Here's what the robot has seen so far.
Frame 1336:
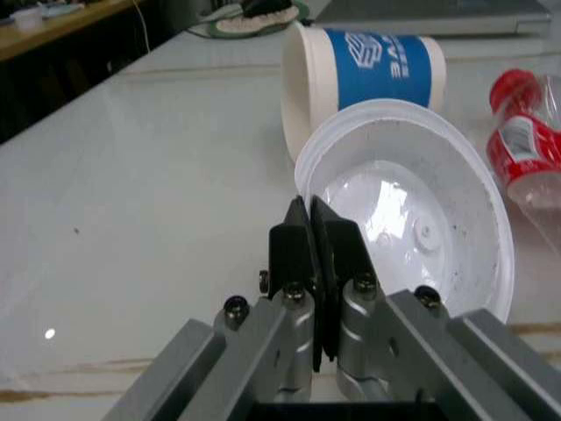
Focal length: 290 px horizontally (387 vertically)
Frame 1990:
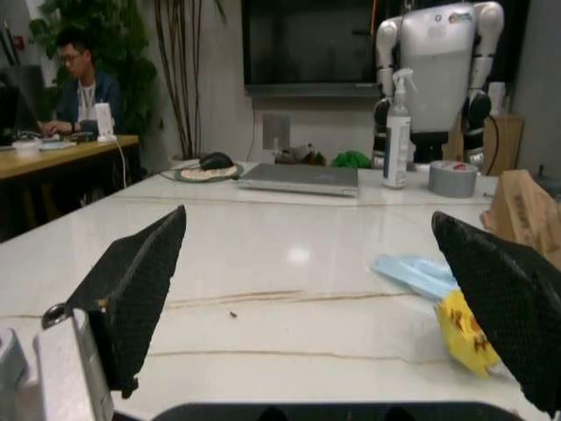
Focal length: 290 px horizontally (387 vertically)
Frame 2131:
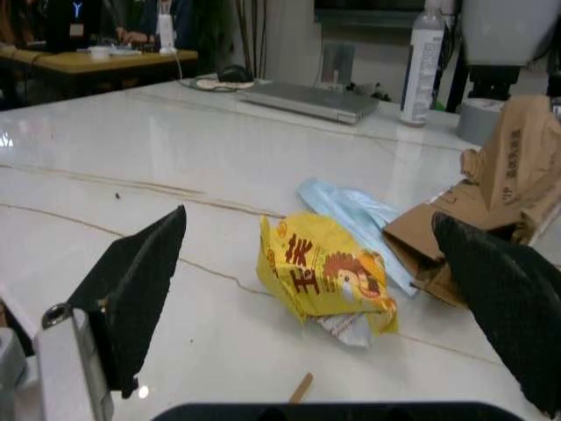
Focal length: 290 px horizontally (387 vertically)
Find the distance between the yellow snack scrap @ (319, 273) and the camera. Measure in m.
Around 0.182 meters
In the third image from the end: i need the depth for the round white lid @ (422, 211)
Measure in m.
Around 0.153 meters
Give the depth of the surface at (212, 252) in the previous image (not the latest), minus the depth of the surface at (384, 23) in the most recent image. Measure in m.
-1.524 meters
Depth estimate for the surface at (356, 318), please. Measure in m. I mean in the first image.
Around 0.086 meters
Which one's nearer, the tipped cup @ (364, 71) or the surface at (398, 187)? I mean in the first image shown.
The surface at (398, 187)
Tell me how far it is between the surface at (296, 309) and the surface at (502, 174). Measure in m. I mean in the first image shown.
Around 0.154 meters
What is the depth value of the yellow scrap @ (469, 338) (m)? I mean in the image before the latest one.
Around 0.247 meters
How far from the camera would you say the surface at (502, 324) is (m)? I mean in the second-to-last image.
Around 0.086 meters
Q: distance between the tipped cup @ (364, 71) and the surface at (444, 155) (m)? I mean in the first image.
Around 0.076 meters
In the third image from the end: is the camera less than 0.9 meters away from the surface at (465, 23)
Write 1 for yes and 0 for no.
1
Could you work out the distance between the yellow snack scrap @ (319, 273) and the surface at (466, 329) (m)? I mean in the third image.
Around 0.114 meters
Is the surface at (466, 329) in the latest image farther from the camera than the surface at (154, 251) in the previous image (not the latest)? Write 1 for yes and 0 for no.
1
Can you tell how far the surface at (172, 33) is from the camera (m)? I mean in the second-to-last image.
Around 2.407 meters
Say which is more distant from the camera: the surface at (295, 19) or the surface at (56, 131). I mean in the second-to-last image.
The surface at (295, 19)
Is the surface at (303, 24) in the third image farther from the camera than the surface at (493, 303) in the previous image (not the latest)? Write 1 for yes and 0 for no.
1
